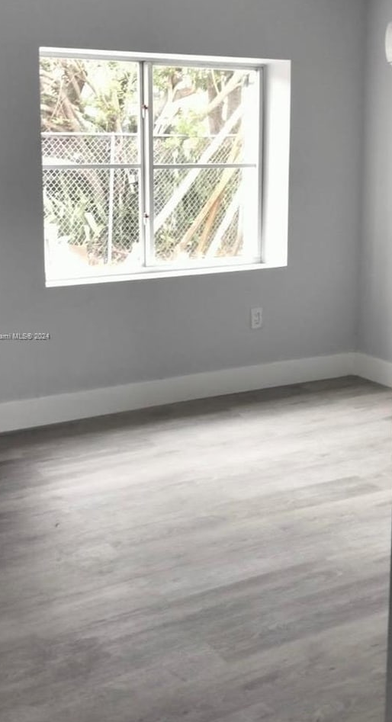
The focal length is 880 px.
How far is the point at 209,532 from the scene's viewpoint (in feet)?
10.5

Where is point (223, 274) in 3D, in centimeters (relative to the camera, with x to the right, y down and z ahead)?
(15, -48, 488)

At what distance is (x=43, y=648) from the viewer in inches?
97.0

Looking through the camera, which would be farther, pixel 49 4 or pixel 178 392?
pixel 178 392

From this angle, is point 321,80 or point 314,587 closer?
point 314,587

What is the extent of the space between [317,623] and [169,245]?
8.90ft

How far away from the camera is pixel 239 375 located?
503 centimetres

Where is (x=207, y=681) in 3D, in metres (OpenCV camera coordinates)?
(0.03, 0.83, 2.31)

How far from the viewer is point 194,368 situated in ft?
16.0

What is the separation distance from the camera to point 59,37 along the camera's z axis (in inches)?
163

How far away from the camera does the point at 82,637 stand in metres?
2.52

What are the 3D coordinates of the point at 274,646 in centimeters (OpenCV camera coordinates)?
(22, 79, 248)

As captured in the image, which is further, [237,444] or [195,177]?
[195,177]

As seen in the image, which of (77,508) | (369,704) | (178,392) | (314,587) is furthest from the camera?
(178,392)

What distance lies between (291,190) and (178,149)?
70 cm

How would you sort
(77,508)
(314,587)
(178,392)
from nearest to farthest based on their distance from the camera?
(314,587) → (77,508) → (178,392)

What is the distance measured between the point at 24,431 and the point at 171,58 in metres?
2.06

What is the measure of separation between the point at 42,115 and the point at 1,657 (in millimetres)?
2834

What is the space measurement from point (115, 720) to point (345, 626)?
766 mm

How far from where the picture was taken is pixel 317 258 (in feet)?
17.1

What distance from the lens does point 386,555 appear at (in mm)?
3043

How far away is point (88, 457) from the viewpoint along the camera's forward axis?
399 cm

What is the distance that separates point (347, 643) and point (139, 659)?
0.58m
